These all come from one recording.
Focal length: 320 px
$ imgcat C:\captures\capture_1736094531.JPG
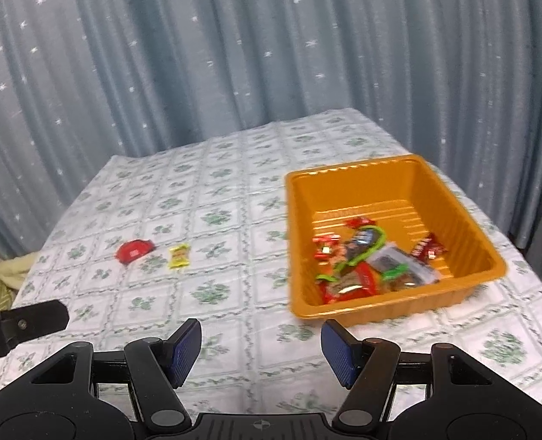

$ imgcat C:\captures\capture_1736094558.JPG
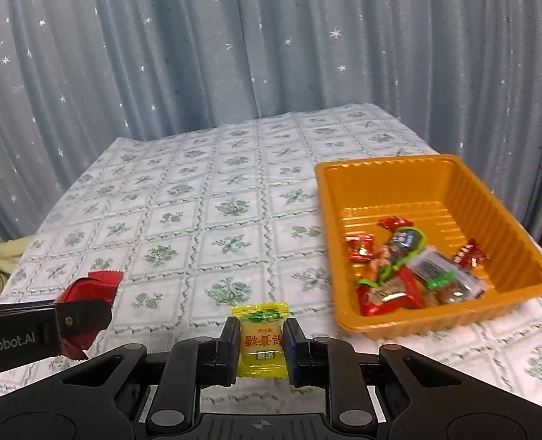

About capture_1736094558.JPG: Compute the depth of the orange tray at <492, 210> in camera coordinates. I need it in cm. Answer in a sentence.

It's about 30.4 cm away.

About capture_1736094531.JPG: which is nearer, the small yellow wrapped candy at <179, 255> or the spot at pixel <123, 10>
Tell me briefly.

The small yellow wrapped candy at <179, 255>, it seems.

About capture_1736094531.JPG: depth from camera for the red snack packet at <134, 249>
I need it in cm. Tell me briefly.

Maybe 49.2 cm.

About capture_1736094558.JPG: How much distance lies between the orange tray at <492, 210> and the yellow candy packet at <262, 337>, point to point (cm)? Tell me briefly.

Around 31.7 cm, point to point.

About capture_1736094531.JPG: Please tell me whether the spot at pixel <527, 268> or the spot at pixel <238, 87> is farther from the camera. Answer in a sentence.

The spot at pixel <238, 87> is more distant.

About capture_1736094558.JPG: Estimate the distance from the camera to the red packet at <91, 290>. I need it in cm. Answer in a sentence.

That's 16.0 cm.

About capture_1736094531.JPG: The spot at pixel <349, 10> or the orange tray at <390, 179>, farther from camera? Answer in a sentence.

That's the spot at pixel <349, 10>.

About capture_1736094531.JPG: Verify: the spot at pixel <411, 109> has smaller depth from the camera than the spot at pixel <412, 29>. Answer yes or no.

No.

